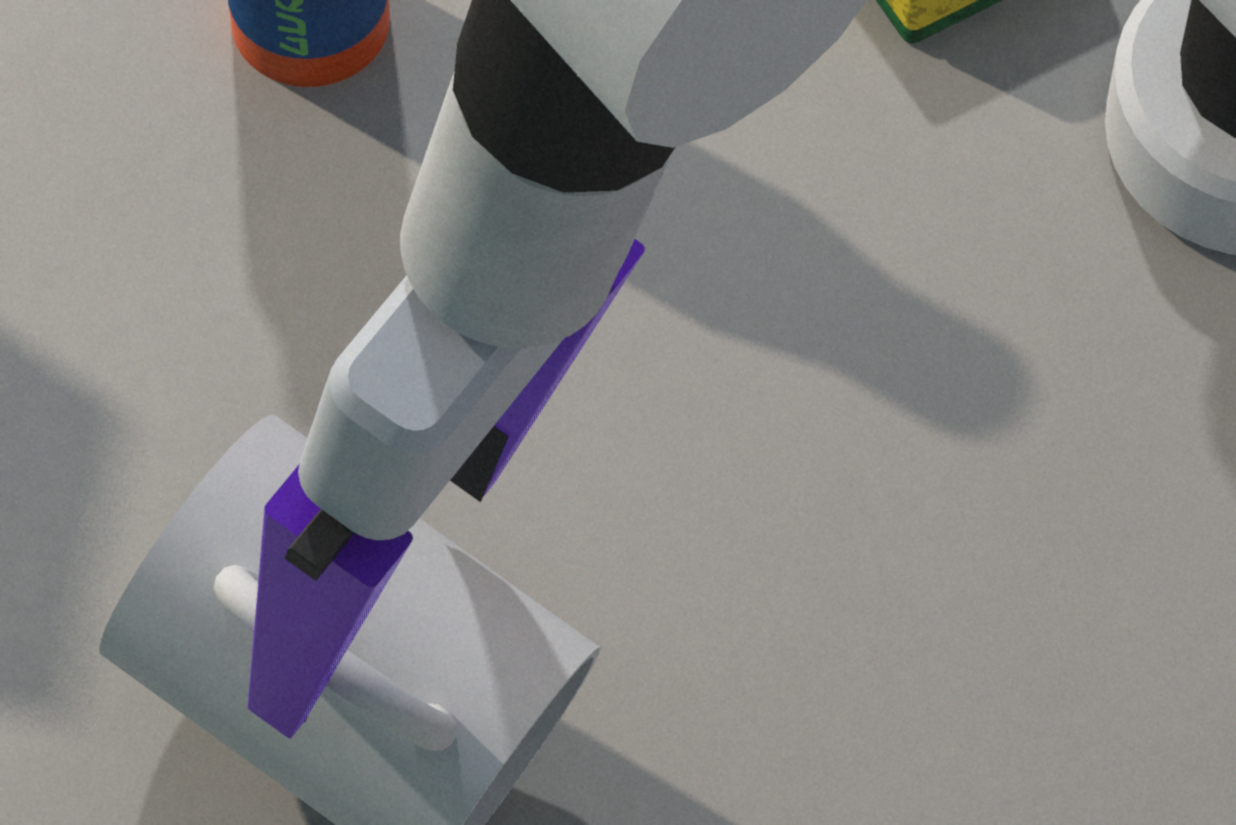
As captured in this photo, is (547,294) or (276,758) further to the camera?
(276,758)

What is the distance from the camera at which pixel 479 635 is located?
113.0 centimetres

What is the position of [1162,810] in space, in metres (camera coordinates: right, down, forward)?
(0.140, 0.102, 1.197)

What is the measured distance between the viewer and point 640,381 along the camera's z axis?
4.114 ft

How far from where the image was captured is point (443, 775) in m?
1.12

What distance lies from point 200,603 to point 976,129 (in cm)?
28.7

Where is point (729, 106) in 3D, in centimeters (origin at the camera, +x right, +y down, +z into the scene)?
(2.0, -5.6, 85.5)

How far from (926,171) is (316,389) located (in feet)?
0.59

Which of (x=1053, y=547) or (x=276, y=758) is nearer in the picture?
(x=276, y=758)

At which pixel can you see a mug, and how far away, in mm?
[394,687], 1091 mm

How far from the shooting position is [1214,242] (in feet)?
4.15

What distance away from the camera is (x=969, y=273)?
1270mm

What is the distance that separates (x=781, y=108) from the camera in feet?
4.24

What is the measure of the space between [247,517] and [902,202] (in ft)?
0.79

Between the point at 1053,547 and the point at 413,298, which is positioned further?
the point at 1053,547

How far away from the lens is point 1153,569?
122.9 centimetres

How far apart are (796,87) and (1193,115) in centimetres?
11.5

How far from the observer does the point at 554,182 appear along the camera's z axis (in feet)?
2.94
